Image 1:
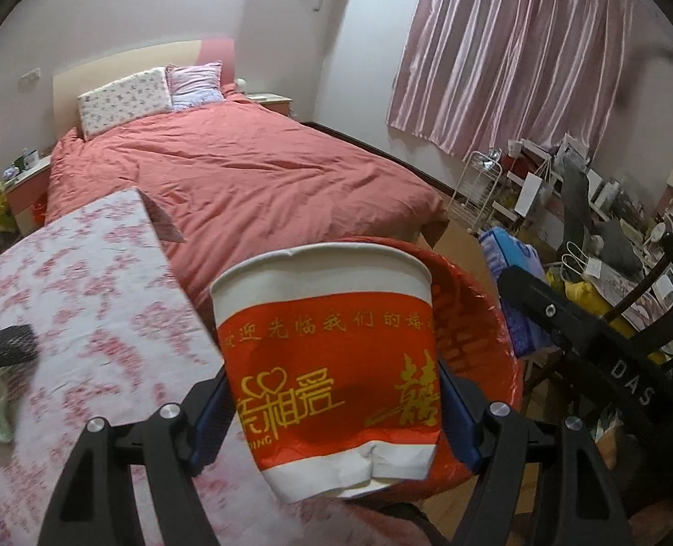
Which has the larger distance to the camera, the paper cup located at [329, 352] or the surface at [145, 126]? the surface at [145, 126]
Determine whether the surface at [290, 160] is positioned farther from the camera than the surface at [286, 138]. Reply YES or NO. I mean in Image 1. NO
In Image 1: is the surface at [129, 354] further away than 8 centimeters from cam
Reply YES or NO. YES
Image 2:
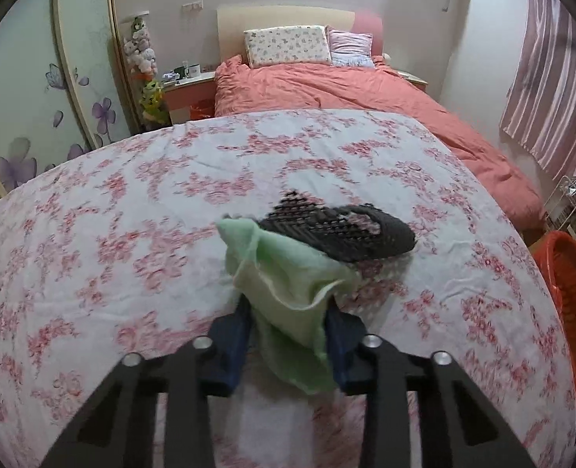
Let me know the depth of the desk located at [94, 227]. 16.2 centimeters
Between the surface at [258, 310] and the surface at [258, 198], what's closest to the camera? the surface at [258, 310]
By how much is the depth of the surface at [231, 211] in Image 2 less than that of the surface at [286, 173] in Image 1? 80.5 centimeters
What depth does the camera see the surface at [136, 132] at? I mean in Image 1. 117.9 centimeters
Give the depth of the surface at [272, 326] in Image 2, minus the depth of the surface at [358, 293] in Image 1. 2.1 centimeters
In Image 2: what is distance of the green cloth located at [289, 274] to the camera 10.7 centimeters
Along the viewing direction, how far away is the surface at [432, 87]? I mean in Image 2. 212.1 centimeters
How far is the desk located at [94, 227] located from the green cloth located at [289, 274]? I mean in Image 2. 18.3 centimeters
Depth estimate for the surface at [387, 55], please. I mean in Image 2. 171.5 centimeters
